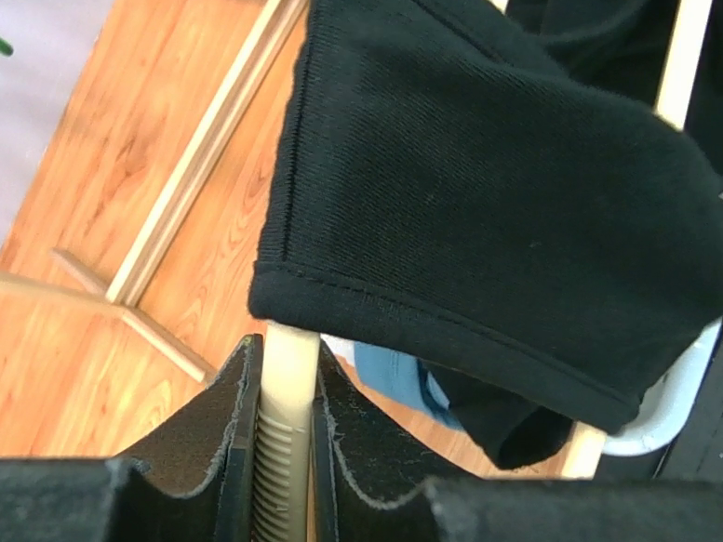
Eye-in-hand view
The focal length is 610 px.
Say the depth of the ribbed cream bar seen at (288, 453).
[1] 10.1 centimeters
[2] 14.6 centimeters
[3] 21.1 centimeters
[4] 30.5 centimeters

[1]

More than 8 centimeters between the camera and the black shoulder seen at (481, 202)?
[1] Yes
[2] No

[1]

Given the spot at (212, 205) and the spot at (495, 202), return the one farther from the camera.
[1] the spot at (212, 205)
[2] the spot at (495, 202)

[1]

For this image, is the spot at (68, 399) less than 30 centimeters away from the camera?
[1] Yes
[2] No

[2]

Which one is less deep in the scene, the spot at (137, 296) or the spot at (276, 532)?
[1] the spot at (137, 296)
[2] the spot at (276, 532)

[2]

